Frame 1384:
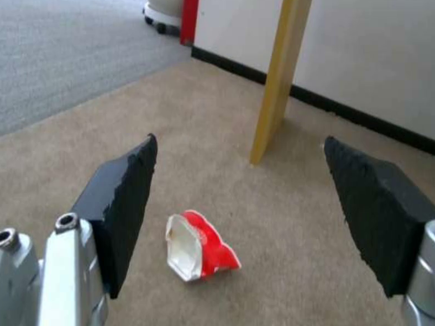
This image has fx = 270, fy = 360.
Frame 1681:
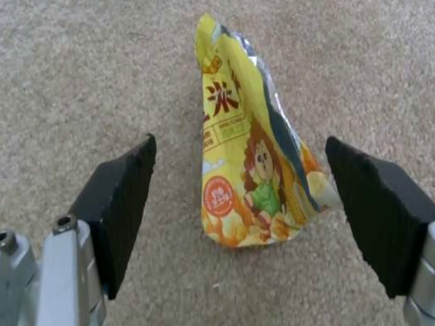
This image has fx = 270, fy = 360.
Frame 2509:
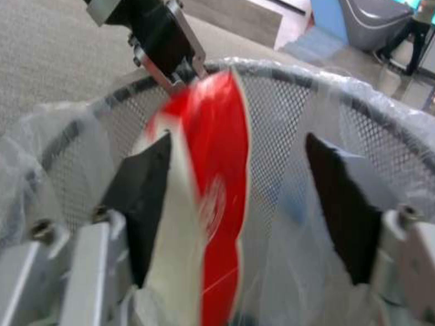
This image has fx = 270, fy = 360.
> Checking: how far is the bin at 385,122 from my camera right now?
I'd estimate 19 cm.
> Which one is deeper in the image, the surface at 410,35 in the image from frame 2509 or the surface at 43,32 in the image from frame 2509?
The surface at 410,35 in the image from frame 2509 is deeper.
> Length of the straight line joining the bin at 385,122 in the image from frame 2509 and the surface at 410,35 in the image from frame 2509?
Around 443 cm.
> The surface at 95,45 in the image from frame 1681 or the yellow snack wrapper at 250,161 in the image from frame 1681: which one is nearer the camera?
The yellow snack wrapper at 250,161 in the image from frame 1681.
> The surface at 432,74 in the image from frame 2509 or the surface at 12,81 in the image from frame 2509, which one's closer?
Looks like the surface at 12,81 in the image from frame 2509.
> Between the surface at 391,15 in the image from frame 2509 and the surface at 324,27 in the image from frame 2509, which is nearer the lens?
The surface at 391,15 in the image from frame 2509 is nearer.
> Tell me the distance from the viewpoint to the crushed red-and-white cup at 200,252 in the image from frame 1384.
Close to 45 cm.
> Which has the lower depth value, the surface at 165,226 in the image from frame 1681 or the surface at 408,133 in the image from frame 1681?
The surface at 165,226 in the image from frame 1681 is nearer.
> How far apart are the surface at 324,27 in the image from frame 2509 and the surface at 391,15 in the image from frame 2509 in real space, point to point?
approx 89 cm
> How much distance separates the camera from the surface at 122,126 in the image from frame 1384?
It's roughly 81 cm from the lens.
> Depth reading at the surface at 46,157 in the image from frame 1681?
I'd say 16 cm.
